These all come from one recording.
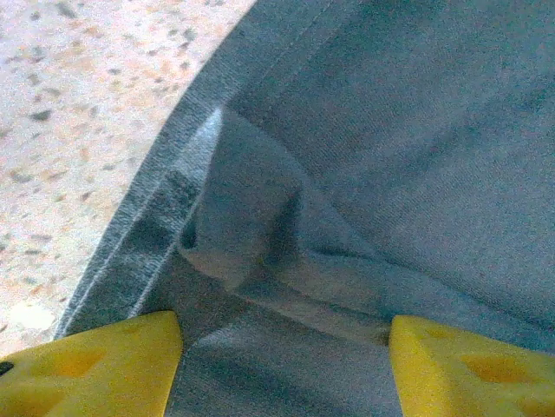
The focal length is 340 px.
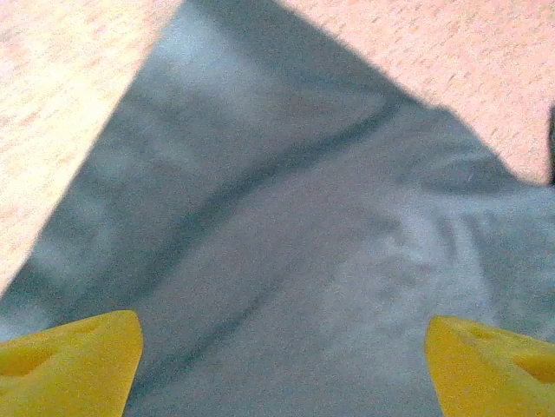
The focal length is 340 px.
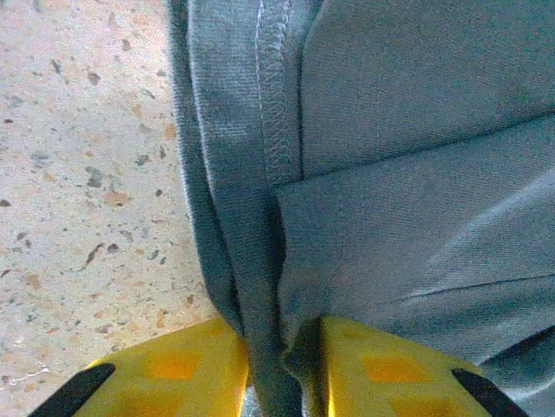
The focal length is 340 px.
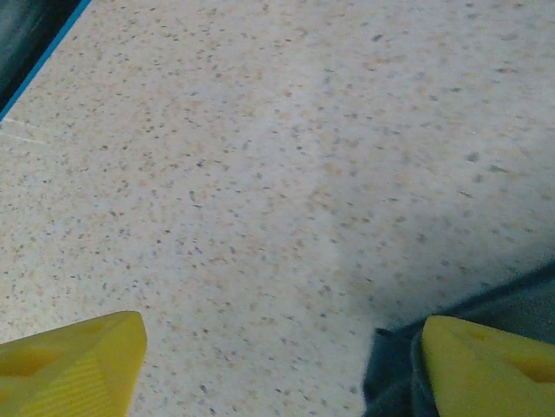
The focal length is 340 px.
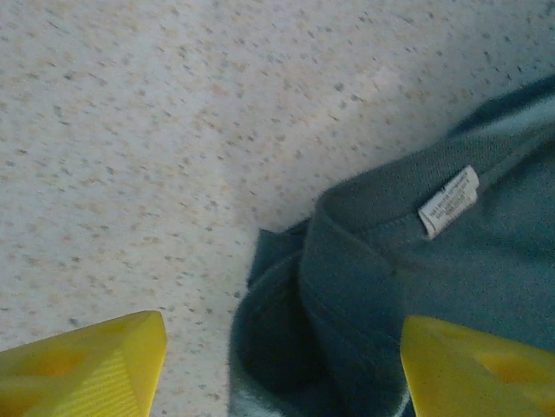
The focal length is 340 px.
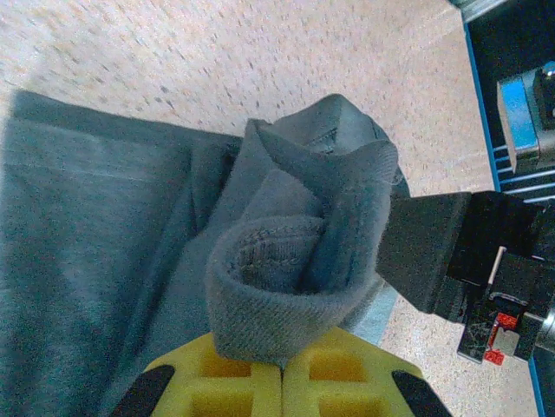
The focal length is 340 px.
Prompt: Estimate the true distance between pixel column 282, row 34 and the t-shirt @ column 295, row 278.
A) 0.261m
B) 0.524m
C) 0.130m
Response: A)

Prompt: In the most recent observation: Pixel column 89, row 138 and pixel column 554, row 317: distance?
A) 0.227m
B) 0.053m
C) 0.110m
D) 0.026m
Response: A)

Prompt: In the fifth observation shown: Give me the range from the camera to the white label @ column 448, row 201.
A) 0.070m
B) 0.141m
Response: B)

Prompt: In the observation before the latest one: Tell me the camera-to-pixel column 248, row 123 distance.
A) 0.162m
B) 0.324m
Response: A)

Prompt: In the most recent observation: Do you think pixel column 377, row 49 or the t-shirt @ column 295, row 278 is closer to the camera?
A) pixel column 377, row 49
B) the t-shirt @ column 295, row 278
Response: B)

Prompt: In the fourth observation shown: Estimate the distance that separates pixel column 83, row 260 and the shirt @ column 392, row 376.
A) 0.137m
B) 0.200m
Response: B)

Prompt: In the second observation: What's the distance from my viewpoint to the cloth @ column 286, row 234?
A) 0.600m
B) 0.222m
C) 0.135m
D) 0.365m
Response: B)

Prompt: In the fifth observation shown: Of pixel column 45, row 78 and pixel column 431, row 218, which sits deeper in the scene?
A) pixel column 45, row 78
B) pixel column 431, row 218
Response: A)

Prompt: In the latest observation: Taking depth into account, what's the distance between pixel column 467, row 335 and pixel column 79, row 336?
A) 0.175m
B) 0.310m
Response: A)

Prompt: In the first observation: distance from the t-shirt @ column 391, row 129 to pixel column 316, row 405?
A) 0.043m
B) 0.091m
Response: B)

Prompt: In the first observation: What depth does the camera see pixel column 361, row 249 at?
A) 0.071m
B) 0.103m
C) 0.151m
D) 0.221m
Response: B)

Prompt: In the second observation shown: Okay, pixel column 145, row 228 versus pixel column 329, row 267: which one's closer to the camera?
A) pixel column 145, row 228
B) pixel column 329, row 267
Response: A)

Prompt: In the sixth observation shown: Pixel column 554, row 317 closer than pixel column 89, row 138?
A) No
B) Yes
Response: B)

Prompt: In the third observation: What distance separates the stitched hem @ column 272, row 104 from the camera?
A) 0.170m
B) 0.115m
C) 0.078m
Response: C)

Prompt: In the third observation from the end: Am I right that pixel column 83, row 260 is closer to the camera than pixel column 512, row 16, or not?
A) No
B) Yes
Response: A)

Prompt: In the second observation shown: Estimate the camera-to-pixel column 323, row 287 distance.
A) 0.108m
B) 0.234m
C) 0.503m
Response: B)

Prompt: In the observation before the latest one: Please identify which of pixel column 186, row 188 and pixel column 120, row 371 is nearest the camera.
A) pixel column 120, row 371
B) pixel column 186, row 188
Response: A)

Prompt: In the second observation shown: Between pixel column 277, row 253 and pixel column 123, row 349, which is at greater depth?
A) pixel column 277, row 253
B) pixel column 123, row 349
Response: A)

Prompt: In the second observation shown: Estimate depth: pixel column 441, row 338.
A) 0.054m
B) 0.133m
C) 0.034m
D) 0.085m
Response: D)

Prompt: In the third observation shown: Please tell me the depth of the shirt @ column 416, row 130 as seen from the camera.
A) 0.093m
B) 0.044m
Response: A)

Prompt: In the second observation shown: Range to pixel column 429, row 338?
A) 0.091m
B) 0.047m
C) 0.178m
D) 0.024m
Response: A)

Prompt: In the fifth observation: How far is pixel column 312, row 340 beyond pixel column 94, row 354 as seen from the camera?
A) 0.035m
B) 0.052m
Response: B)

